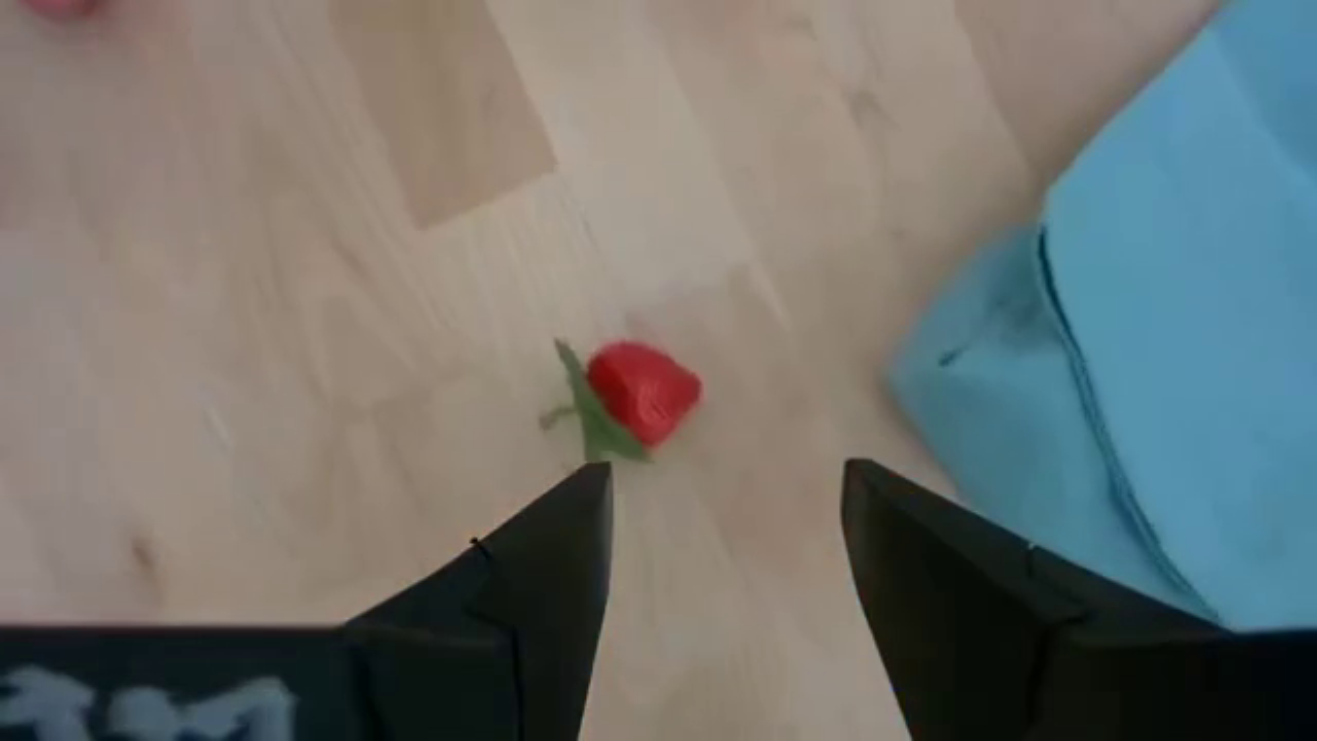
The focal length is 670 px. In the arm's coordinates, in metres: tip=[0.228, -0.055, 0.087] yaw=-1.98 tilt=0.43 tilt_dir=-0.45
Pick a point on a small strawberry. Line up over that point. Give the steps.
Small strawberry: at (638, 392)
Where the gripper would land: (689, 455)
Offset right in the picture ≈ -0.016 m
Offset up in the picture ≈ 0.018 m
Picture right, in the arm's axes = (cos(yaw), sin(yaw)) = (cos(-1.98), sin(-1.98)) = (-0.398, -0.917)
Picture up, in the arm's axes = (-sin(yaw), cos(yaw)) = (0.917, -0.398)
Move = offset right × picture right + offset up × picture up = -0.016 × (-0.398, -0.917) + 0.018 × (0.917, -0.398) = (0.023, 0.008) m
Goal = tip + move = (0.228, -0.055) + (0.023, 0.008) = (0.251, -0.047) m
Length of the move = √(0.023² + 0.008²) = 0.024 m
Lined up before moving (within 0.02 m)? 0.024 ≥ 0.02, so no
